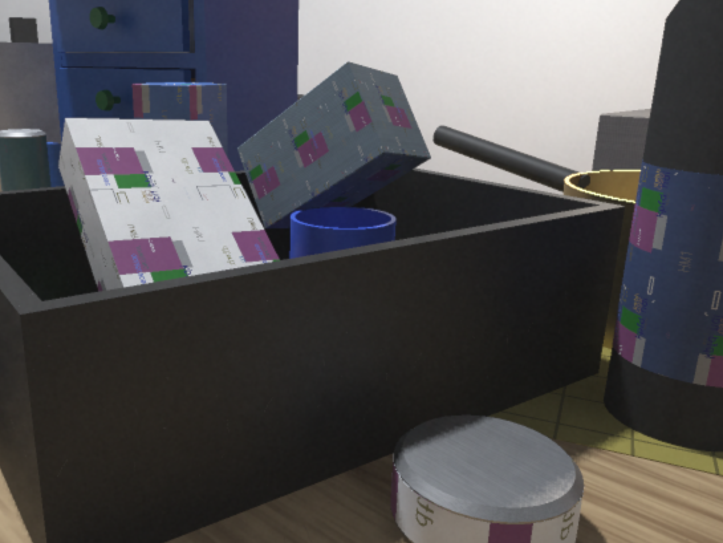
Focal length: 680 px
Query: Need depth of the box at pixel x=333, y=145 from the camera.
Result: 488 millimetres
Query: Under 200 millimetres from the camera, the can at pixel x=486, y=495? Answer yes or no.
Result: no
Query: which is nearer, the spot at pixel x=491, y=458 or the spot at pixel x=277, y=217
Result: the spot at pixel x=491, y=458
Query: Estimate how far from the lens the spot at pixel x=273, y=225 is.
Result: 530 millimetres
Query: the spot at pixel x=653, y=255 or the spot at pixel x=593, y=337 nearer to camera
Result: the spot at pixel x=653, y=255
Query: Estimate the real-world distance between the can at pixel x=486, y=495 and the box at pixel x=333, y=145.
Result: 279 millimetres
